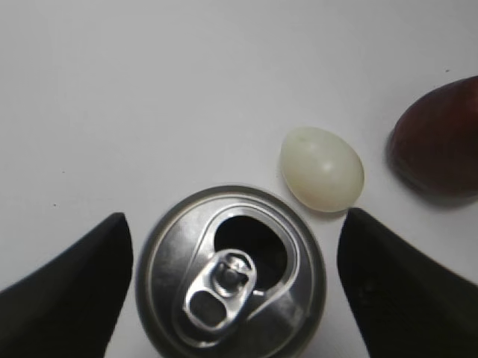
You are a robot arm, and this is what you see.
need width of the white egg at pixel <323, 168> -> about 5.4 centimeters
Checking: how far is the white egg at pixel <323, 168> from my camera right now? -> about 21.1 centimeters
